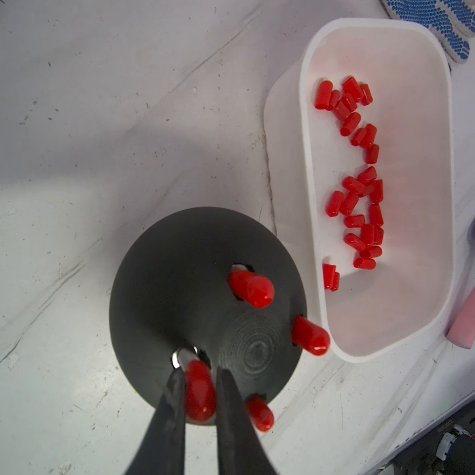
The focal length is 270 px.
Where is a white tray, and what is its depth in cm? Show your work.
Pixel: (389, 301)
Edge pixels: (272, 191), (452, 188)
Apparent size = √((452 - 272)² + (191 - 188)²) = 180 px
Actual size ≈ 16.7 cm
Distance = focal length · actual size / apparent size = 270 · 16.7 / 180 = 25.1 cm
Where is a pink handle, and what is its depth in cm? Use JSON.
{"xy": [468, 322], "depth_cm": 35.5}
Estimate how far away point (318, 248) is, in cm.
19.2
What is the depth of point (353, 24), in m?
0.19
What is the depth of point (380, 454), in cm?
34.0
